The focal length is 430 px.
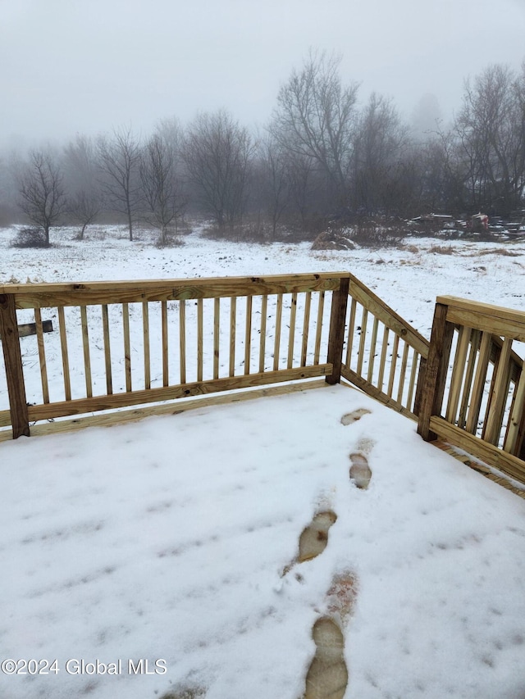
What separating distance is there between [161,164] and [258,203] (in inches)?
391

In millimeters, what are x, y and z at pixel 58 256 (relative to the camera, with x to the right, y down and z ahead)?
(-8469, -3851, 17891)

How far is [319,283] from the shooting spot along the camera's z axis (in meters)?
3.65

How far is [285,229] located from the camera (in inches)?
1045

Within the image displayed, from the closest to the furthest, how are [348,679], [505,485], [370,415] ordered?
[348,679] < [505,485] < [370,415]

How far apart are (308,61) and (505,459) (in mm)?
39257

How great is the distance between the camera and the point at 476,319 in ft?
8.18

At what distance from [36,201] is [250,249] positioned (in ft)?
38.5

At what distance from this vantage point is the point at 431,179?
2862 centimetres

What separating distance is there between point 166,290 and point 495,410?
2228 millimetres

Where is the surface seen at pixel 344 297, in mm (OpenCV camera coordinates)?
(725, -461, 3785)

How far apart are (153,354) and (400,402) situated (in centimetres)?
437

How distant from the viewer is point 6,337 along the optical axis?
2650mm

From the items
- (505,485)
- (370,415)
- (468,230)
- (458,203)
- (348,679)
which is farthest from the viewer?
(458,203)

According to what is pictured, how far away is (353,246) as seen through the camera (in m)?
19.2

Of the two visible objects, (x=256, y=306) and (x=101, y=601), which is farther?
(x=256, y=306)

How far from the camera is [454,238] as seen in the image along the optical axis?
2094 cm

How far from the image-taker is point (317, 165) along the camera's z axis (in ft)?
112

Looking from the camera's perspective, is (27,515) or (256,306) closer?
(27,515)

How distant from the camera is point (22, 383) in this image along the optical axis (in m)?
2.79

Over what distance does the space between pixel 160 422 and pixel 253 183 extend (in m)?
33.3

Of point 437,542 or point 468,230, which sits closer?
point 437,542

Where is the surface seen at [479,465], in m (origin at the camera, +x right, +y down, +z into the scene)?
(1.34, 0.72, 2.66)
